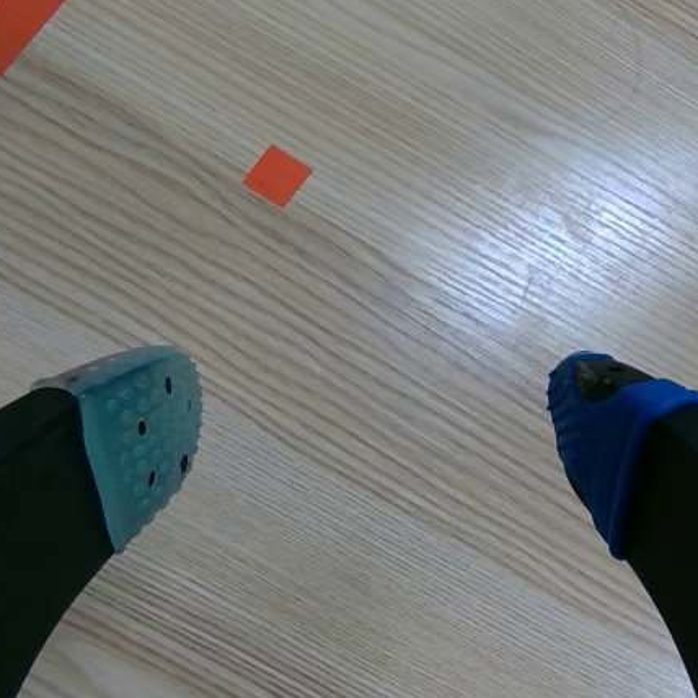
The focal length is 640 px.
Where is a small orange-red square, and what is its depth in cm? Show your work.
Location: (278, 176)
Endpoints: (264, 196), (291, 155)
Size in the image = √((291 - 264)² + (196 - 155)²) = 49 px
Physical size ≈ 2.0 cm
Distance from the camera = focal length · physical size / size in the image = 640 · 2.0 / 49 = 26.1 cm
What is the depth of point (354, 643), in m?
0.229
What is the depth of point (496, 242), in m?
0.262
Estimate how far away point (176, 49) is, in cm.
25.3
